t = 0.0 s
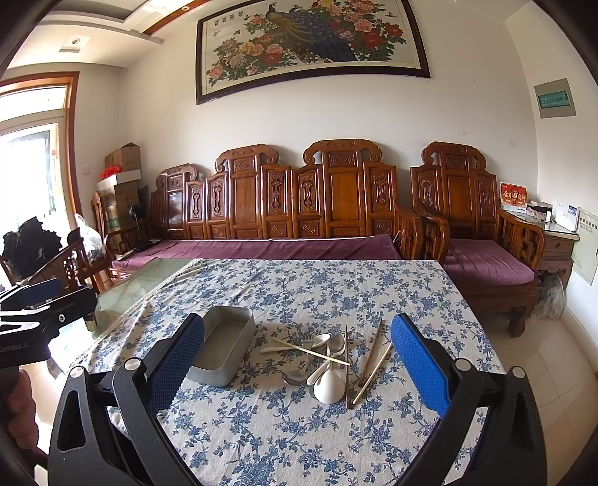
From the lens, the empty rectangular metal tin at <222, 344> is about 492mm away.
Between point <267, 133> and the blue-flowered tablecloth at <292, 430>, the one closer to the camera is the blue-flowered tablecloth at <292, 430>.
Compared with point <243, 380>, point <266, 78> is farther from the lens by 932mm.
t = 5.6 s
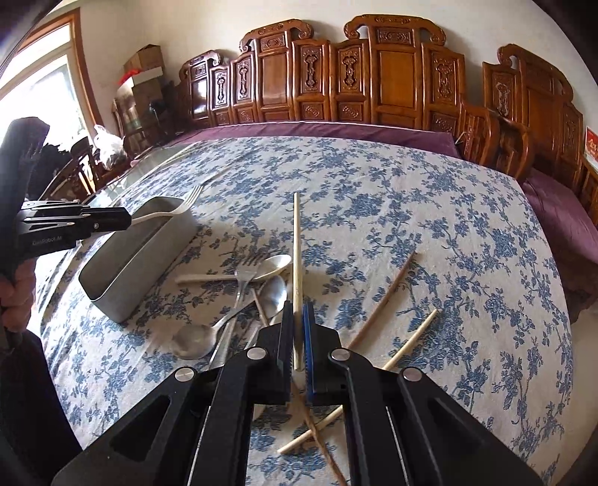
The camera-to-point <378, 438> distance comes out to 38mm.
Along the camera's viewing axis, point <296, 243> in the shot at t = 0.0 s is 1430mm out.
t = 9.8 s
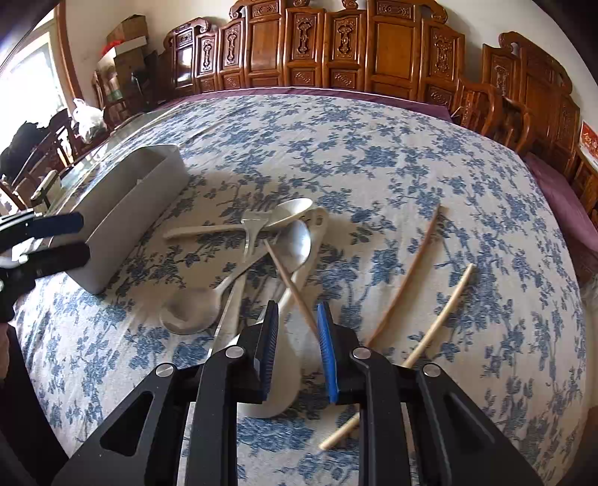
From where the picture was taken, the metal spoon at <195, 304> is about 168mm away.
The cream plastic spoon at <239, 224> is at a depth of 211mm.
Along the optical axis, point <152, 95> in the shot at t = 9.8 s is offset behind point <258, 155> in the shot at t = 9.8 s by 922mm.
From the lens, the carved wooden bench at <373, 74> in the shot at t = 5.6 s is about 840mm away.
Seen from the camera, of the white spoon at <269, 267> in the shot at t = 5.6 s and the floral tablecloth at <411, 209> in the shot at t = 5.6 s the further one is the floral tablecloth.
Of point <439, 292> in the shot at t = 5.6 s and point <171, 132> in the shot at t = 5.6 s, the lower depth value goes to point <439, 292> in the shot at t = 5.6 s.
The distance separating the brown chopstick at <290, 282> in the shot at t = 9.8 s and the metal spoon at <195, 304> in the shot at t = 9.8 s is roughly 79mm.
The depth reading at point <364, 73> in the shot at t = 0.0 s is 1174mm.
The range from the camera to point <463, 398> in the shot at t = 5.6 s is 130mm.
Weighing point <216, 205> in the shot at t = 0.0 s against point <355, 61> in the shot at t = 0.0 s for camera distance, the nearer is point <355, 61> in the shot at t = 0.0 s.
